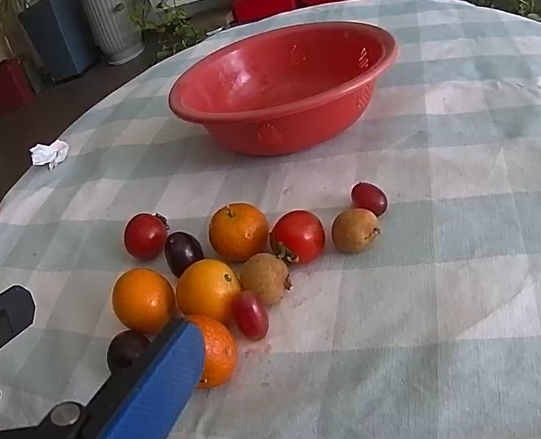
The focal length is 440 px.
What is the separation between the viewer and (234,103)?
42.1 centimetres

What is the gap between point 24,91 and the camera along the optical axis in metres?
2.485

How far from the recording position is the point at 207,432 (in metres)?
0.199

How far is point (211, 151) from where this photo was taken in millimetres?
390

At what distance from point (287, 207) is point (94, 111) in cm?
38.8

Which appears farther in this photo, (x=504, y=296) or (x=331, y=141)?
(x=331, y=141)

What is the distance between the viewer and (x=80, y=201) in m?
0.395

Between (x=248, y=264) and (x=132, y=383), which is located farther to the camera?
(x=248, y=264)

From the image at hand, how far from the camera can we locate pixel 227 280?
23.8 cm

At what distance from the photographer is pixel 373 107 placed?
1.210 feet

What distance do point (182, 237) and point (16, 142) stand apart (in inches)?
88.92

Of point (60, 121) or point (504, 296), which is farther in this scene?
point (60, 121)

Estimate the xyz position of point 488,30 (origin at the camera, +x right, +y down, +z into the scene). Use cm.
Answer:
(24.5, -22.3, 43.4)

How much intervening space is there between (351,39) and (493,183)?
0.681ft

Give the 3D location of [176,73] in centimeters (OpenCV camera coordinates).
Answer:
(-13.4, -19.1, 56.6)

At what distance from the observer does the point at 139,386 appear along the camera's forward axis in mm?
86

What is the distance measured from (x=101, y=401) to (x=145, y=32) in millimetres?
2519
